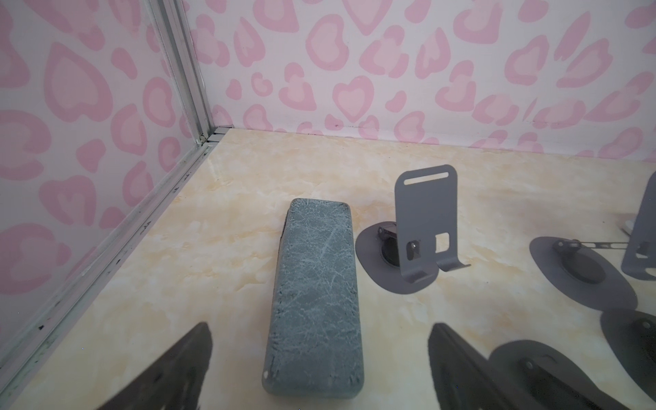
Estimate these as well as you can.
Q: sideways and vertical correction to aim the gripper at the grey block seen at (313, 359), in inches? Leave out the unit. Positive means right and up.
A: [-0.2, -2.5]
